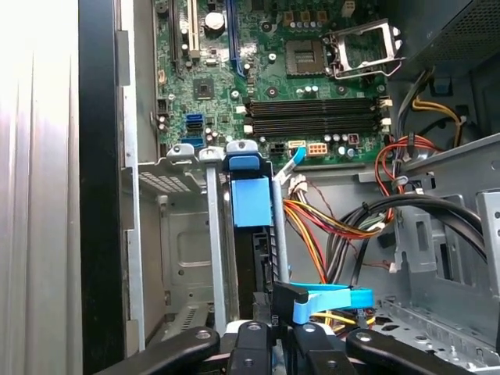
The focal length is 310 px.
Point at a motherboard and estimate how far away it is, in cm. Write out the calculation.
Location: (251, 69)
Edge pixels: (157, 83), (384, 83)
Apparent span = 384 − 157 = 227 px
Physical span ≈ 24.3 cm
Distance from the camera = focal length × physical span ÷ apparent span = 310 × 24.3 ÷ 227 = 33.2 cm
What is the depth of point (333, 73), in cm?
33.0
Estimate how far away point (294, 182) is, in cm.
32.0
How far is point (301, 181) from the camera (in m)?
0.301
